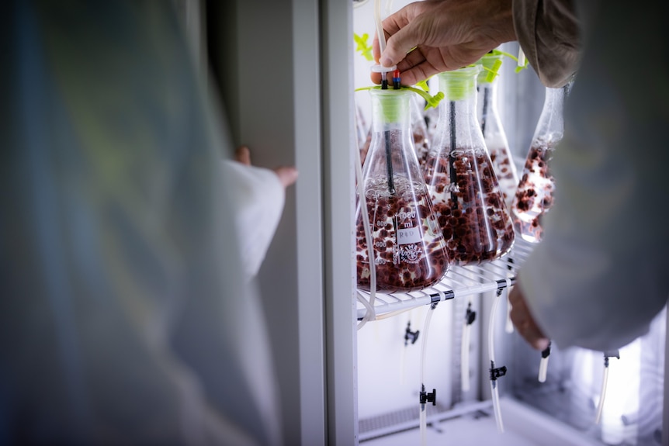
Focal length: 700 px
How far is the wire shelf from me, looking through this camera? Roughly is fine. 84 centimeters, roughly.
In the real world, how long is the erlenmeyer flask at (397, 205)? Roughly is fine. It's 22 centimeters long.
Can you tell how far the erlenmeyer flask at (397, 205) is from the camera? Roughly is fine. Somewhere near 78 centimeters.
